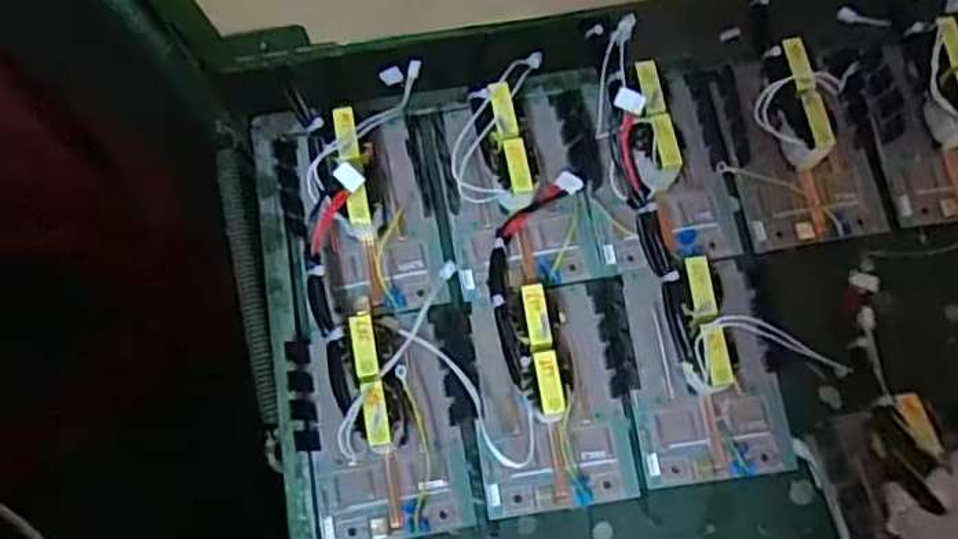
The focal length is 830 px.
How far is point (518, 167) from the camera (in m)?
0.634
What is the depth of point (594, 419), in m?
0.583
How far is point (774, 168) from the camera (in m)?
0.640
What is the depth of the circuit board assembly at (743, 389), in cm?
60.9
